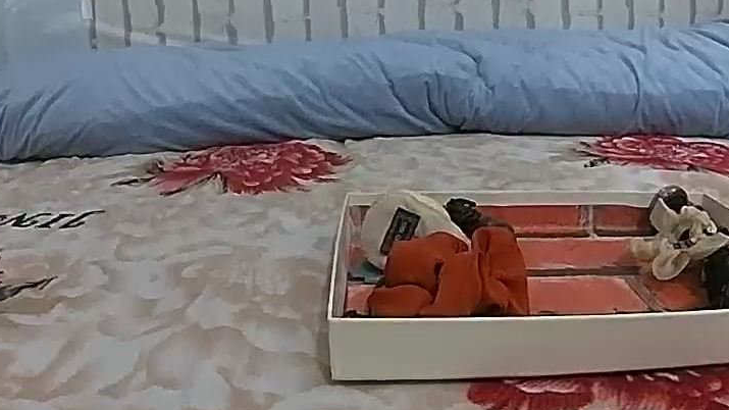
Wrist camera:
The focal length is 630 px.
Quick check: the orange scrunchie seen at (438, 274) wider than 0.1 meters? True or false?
false

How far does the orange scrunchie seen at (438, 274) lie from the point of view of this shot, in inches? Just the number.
13.0

